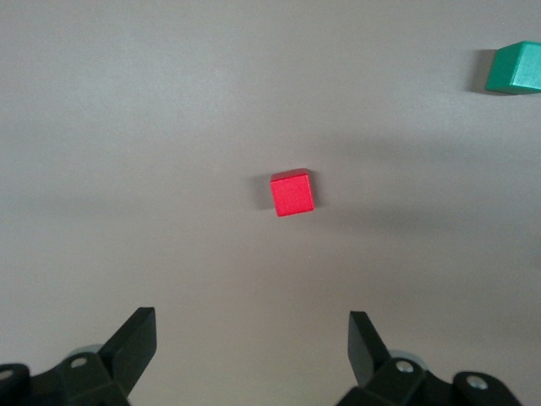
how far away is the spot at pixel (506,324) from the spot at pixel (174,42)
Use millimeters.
Approximately 652mm.
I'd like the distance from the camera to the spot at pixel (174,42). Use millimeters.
Close to 426mm.
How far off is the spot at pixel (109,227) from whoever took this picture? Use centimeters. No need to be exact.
50cm, roughly.
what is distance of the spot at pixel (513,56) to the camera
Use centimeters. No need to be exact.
The camera is 38cm from the spot at pixel (513,56).
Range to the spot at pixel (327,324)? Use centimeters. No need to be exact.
That's 53cm.
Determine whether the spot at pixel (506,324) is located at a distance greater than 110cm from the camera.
No
